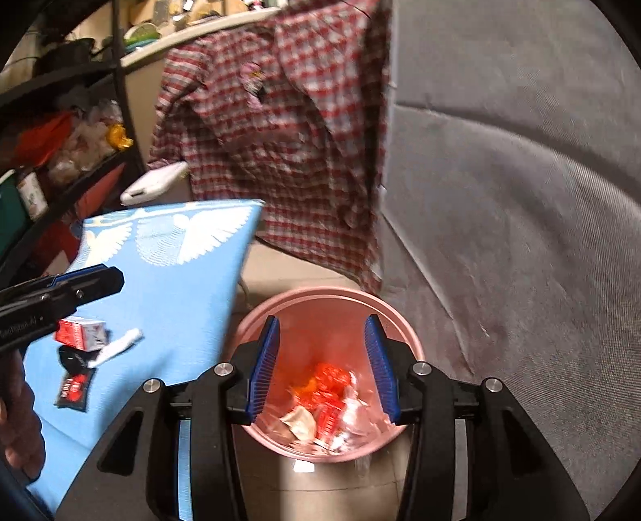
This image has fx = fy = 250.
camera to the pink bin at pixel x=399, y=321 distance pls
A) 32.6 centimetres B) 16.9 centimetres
A
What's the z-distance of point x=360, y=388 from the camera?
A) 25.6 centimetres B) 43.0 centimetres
B
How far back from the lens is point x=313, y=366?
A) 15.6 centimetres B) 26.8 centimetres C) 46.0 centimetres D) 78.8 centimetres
C
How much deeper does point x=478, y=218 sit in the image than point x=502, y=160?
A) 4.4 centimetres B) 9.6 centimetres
A
